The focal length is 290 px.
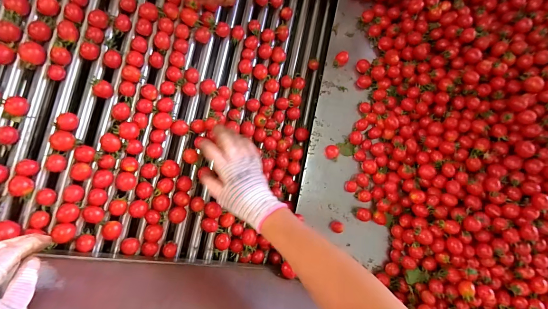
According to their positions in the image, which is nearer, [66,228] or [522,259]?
[66,228]

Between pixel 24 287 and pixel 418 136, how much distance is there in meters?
0.654

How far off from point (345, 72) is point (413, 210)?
12.61 inches

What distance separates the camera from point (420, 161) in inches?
22.38

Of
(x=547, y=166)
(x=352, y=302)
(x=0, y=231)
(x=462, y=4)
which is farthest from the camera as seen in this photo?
(x=462, y=4)

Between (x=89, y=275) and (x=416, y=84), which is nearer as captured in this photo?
(x=89, y=275)

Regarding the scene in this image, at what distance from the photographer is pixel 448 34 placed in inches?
22.34

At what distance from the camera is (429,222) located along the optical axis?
560 mm

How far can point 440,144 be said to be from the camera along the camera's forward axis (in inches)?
22.26

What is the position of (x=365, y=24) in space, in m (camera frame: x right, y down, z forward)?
(0.203, -0.290, 0.634)

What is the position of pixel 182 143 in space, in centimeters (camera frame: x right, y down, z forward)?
(-17.1, -2.0, 52.9)

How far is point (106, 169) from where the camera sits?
0.459m

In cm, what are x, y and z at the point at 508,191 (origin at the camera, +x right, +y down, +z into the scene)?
(42.6, 6.8, 51.7)

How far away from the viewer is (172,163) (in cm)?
50.2

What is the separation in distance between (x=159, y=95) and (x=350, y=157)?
40.5 cm

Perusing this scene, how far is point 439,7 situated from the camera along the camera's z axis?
57.2 cm

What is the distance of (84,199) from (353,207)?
0.490 metres

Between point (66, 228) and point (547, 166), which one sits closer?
point (66, 228)

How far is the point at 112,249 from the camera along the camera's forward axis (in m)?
0.477

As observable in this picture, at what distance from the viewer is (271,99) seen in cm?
58.8

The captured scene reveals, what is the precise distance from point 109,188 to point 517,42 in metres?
0.784

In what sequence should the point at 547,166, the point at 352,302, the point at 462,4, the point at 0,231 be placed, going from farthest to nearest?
the point at 462,4 > the point at 547,166 > the point at 0,231 > the point at 352,302

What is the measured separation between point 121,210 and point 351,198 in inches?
17.10
